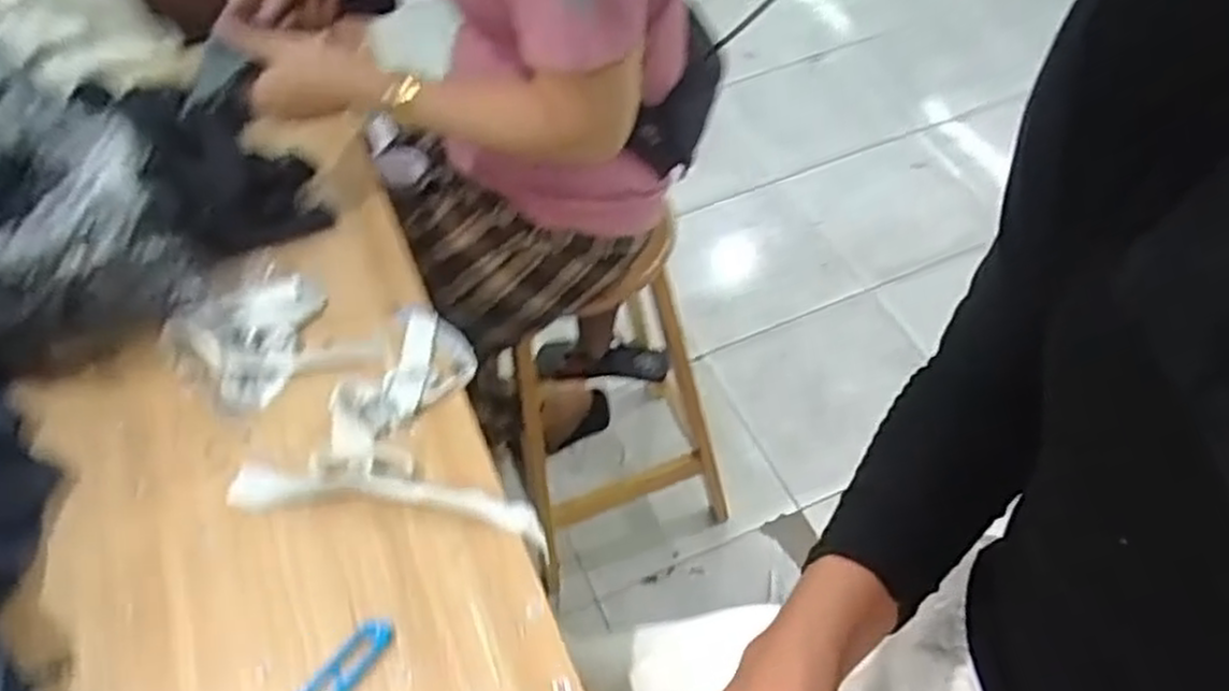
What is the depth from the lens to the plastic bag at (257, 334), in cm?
73.9
